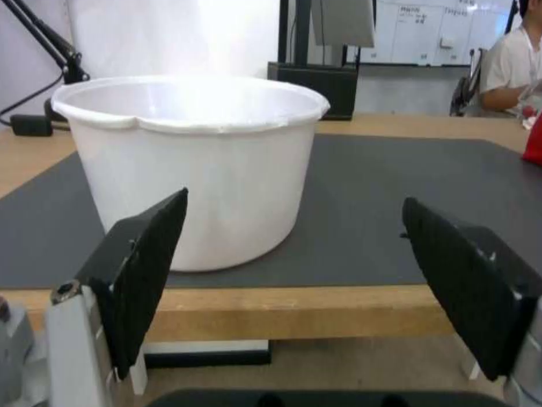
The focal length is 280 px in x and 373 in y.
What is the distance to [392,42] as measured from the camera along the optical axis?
2824mm

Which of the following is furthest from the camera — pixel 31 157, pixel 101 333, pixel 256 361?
pixel 256 361

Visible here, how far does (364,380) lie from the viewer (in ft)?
3.659

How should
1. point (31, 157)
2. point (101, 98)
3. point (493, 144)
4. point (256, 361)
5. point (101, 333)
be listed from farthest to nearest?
point (256, 361)
point (493, 144)
point (31, 157)
point (101, 98)
point (101, 333)

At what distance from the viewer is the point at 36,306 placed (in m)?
0.194

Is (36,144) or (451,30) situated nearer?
(36,144)

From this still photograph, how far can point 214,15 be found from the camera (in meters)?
0.751

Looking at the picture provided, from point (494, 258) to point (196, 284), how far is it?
0.622 ft

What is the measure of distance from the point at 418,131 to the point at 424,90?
9.721 feet

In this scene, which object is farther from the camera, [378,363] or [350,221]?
[378,363]

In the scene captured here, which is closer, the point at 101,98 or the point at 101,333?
the point at 101,333

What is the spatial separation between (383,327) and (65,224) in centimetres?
30.3

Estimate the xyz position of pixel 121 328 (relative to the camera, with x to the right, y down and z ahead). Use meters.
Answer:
(-0.043, 0.027, 0.081)

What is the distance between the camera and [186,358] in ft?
3.624

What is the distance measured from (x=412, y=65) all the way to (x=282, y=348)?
2.707 meters

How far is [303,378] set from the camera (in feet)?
3.623

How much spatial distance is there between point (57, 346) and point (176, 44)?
0.810 metres

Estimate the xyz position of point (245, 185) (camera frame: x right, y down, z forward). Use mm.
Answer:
(-19, -10, 207)

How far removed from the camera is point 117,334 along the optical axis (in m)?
0.080

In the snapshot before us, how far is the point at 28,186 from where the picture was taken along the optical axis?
331 mm

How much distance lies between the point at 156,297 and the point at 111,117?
0.113 metres

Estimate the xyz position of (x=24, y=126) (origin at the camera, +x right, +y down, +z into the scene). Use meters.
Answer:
(-0.434, -0.101, 0.491)

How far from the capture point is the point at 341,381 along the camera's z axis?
3.615 ft
